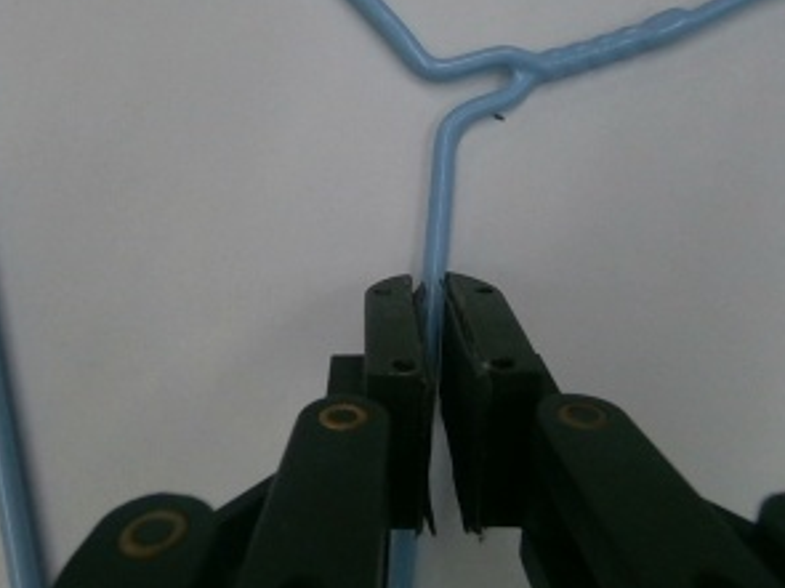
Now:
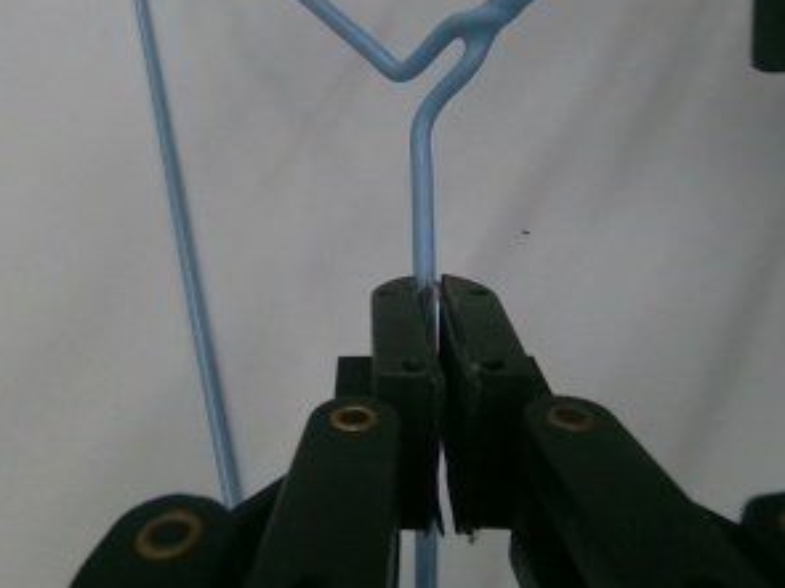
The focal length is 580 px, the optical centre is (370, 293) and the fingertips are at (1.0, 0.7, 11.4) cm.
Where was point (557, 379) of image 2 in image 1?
[563, 377]
